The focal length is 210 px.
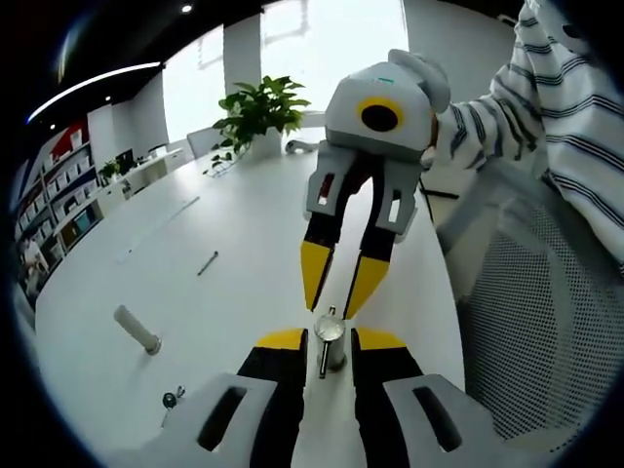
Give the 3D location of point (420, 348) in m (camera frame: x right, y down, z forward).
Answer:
(0.090, 0.103, 0.160)

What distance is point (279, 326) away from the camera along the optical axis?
19.1cm

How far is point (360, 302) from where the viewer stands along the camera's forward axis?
135 mm

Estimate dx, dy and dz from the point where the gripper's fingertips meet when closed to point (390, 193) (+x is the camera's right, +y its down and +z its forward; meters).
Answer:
(0.044, -0.092, 0.028)

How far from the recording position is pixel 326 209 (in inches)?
5.68

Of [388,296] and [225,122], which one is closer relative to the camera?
[388,296]

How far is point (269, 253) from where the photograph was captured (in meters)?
0.28

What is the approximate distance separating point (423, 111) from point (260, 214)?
0.34m

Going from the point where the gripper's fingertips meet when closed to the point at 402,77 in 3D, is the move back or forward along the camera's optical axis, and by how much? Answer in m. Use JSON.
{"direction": "back", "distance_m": 0.025}

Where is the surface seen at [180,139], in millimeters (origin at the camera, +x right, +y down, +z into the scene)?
(-2626, -1796, 2732)

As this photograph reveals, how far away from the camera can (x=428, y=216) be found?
1.144ft

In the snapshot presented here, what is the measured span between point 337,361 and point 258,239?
227mm

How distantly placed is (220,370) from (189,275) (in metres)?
0.16

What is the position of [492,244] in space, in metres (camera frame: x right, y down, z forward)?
(0.233, 0.007, 0.219)

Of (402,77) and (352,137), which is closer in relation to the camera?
(402,77)

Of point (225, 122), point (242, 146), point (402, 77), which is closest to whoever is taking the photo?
point (402, 77)

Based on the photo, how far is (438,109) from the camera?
11.0 cm

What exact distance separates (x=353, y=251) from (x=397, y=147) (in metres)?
0.17

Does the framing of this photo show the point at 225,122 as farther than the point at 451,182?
No

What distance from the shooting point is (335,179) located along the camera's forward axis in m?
0.15

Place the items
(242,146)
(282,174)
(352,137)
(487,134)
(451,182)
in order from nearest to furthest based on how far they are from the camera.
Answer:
1. (352,137)
2. (487,134)
3. (282,174)
4. (242,146)
5. (451,182)

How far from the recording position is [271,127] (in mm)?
696

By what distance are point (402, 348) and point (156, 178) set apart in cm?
368.8

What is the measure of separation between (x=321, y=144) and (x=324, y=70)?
97.18 inches

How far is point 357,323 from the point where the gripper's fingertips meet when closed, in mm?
85

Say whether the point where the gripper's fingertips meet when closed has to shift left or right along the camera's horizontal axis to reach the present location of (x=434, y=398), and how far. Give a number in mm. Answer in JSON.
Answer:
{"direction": "right", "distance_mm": 31}

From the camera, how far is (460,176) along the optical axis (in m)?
2.02
